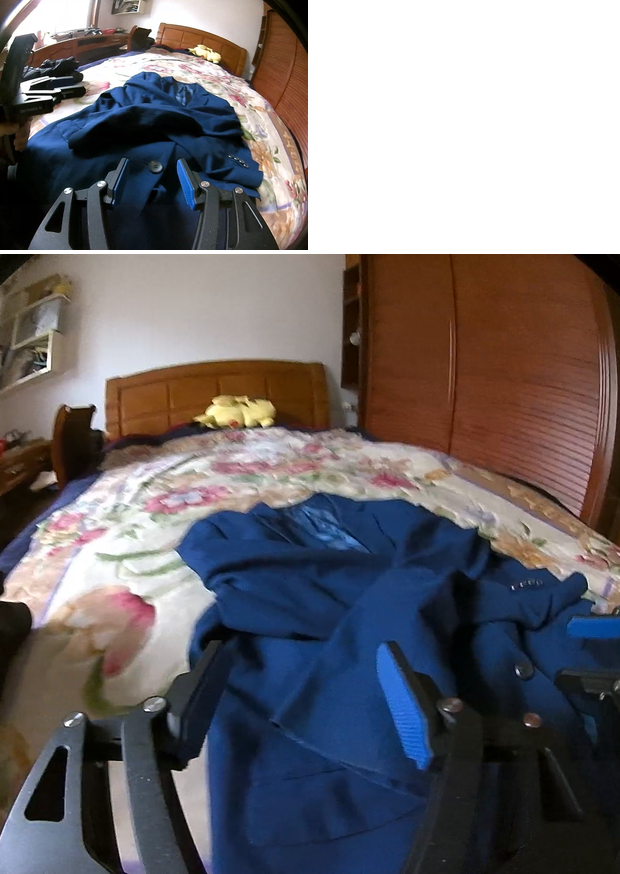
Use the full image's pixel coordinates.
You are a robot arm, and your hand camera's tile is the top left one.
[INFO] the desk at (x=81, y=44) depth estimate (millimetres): 887
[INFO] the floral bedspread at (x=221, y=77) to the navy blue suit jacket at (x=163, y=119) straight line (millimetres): 1077
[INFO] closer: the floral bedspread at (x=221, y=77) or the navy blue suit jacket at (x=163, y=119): navy blue suit jacket
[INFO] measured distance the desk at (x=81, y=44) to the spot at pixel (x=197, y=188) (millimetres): 1560
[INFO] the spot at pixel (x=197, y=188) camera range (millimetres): 71
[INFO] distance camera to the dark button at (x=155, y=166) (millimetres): 161
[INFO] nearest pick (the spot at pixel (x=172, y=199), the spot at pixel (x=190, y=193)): spot at pixel (x=190, y=193)
